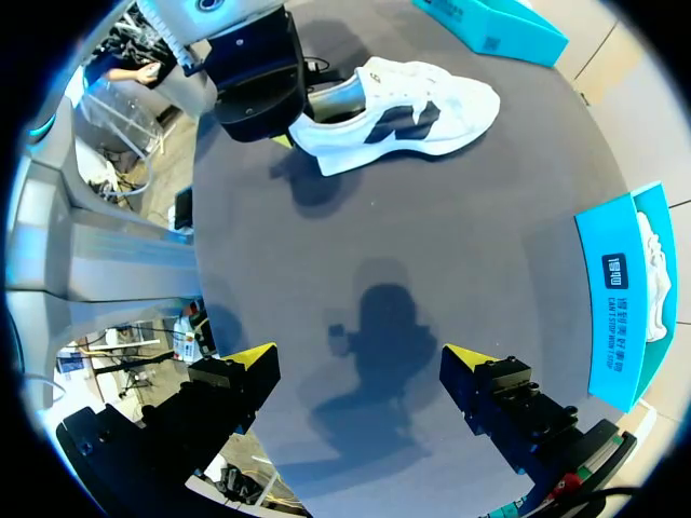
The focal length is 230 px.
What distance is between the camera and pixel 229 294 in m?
0.306

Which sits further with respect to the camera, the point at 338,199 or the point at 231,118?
the point at 338,199

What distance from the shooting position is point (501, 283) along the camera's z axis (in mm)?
267

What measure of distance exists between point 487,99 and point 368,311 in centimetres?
35.5

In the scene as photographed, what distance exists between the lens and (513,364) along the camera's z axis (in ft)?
0.239

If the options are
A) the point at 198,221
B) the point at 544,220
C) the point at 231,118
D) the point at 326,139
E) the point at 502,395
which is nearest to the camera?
the point at 502,395

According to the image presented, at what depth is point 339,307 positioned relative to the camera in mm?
288

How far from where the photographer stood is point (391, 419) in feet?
0.891

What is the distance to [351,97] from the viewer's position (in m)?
0.234

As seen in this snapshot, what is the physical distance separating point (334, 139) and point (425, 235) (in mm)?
163

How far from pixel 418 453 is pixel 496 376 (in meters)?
0.327

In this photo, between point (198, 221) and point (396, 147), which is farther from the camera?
point (198, 221)

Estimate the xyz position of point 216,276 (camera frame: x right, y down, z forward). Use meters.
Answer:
(-0.229, 0.018, 0.310)

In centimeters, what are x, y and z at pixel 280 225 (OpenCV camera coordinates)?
(-11.3, -5.7, 30.2)

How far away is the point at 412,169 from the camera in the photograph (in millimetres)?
287

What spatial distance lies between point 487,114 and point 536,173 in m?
0.126

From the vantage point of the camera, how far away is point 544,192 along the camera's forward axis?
0.264 m

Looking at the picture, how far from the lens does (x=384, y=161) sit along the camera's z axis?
0.958 feet

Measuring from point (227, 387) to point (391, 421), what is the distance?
291 millimetres

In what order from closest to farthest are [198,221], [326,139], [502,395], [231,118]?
[502,395] → [231,118] → [326,139] → [198,221]

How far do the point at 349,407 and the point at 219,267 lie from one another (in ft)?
0.948

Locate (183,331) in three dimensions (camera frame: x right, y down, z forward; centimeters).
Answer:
(-77.6, 29.0, 73.8)

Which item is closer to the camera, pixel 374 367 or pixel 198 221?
pixel 374 367
